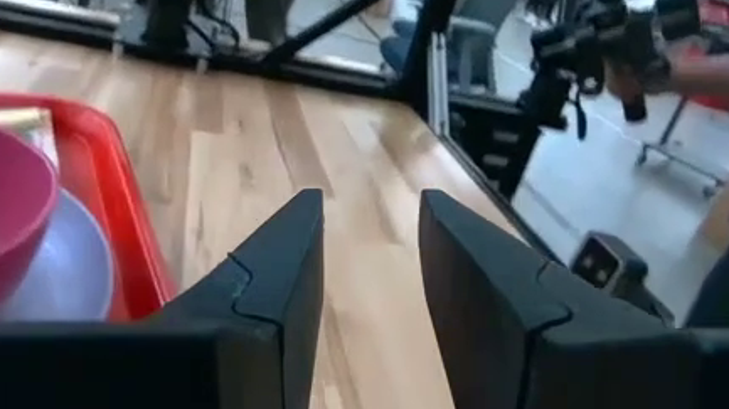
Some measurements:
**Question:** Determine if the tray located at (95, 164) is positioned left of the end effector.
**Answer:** yes

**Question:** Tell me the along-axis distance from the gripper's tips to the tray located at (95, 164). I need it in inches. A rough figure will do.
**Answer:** around 12 in

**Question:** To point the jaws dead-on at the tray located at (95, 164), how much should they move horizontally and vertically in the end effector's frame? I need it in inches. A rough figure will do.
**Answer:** left 8 in, down 5 in

